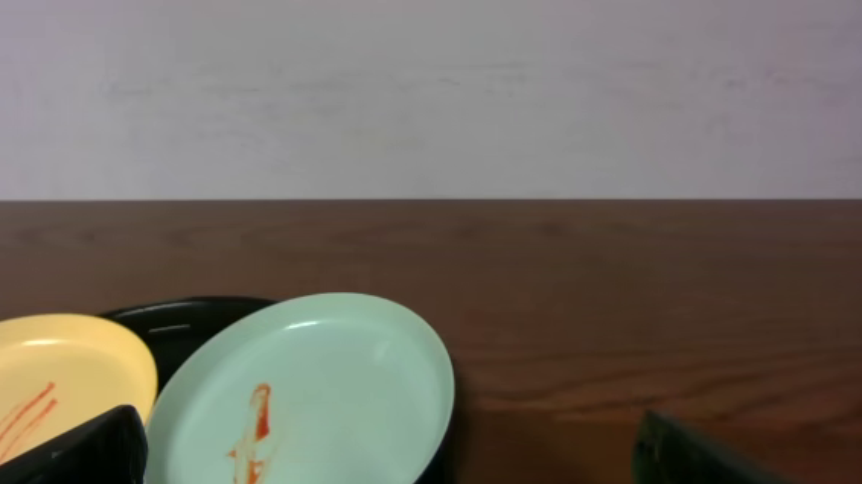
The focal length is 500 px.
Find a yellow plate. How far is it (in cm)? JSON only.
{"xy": [5, 404], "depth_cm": 32.3}
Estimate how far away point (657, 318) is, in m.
0.385
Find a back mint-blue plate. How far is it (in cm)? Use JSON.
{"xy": [305, 414], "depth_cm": 30.5}
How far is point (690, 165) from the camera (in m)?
0.555
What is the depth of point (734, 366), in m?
0.336
